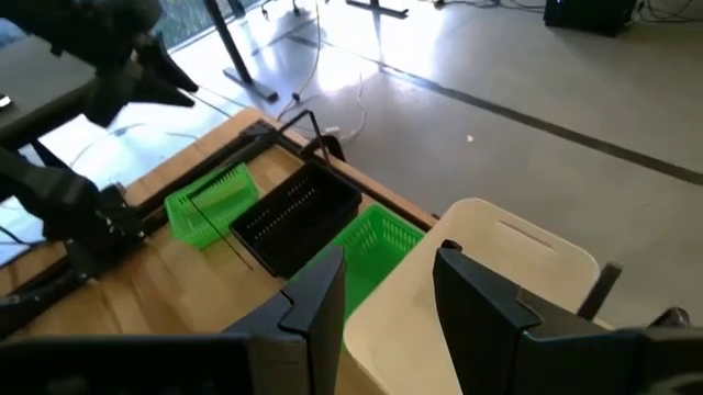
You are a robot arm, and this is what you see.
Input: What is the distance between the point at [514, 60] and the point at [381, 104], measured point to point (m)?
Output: 0.96
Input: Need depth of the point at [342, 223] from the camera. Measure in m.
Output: 0.48
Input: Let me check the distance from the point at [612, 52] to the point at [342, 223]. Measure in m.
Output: 2.60
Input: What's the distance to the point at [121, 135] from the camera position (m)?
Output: 2.66
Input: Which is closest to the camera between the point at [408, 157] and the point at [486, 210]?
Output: point at [486, 210]
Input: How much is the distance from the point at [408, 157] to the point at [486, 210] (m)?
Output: 1.68
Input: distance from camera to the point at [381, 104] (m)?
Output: 2.38
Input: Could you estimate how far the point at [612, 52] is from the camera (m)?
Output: 2.26
